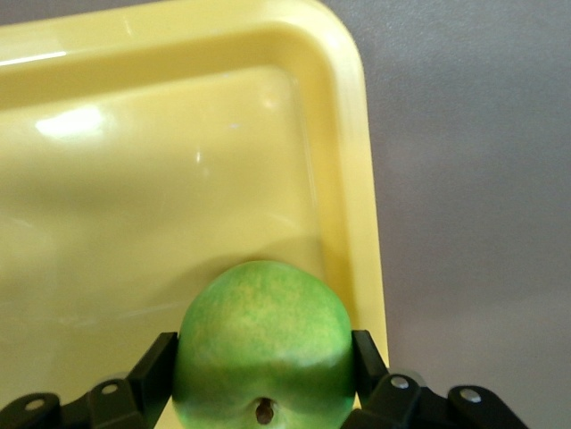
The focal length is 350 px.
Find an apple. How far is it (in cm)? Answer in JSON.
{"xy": [263, 340], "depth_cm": 12.6}
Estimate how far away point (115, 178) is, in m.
0.166
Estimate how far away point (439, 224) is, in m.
0.195
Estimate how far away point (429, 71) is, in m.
0.170
